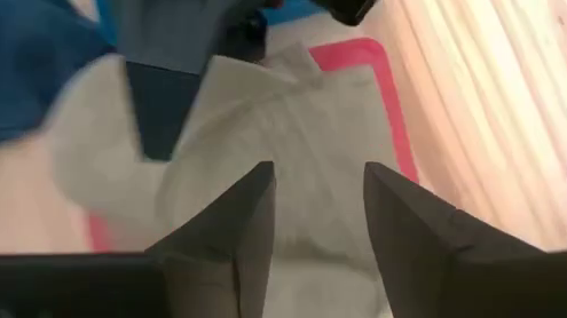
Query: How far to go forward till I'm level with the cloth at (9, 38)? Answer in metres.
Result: 0.210 m.
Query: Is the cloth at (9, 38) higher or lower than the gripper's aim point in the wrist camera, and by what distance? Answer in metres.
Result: Move 0.009 m up.
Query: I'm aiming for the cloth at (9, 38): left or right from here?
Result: Left, I think.
